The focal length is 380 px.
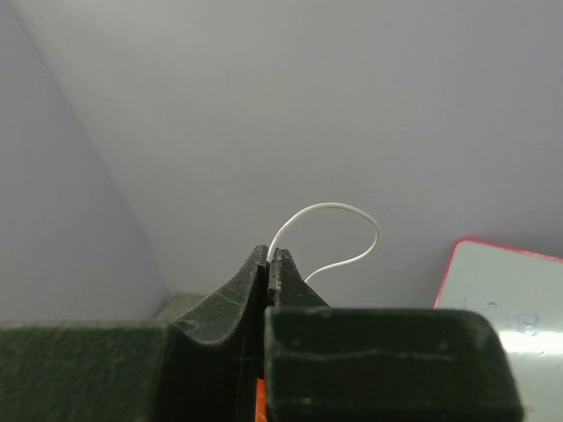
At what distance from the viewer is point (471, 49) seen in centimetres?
51.7

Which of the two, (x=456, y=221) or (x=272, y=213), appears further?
(x=272, y=213)

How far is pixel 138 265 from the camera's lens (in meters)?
1.057

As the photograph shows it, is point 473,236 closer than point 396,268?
Yes

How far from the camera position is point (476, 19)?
49.3 centimetres

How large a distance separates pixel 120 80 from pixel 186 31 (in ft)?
0.704

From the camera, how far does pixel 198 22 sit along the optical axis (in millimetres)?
650

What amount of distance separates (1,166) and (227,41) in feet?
1.674

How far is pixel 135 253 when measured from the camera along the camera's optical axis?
1049 mm

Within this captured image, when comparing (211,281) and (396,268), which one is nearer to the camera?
(396,268)

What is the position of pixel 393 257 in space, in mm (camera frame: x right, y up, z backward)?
(231, -95, -781)

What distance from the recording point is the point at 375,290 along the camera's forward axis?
2.789 feet

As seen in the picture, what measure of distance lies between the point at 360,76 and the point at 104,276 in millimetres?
770

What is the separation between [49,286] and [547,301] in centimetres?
95.4

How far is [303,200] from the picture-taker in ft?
2.590

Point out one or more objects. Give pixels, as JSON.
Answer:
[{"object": "white cable", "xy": [332, 205]}]

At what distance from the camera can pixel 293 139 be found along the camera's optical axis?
717 millimetres

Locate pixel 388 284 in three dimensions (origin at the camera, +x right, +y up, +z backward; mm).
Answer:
(232, -159, -825)
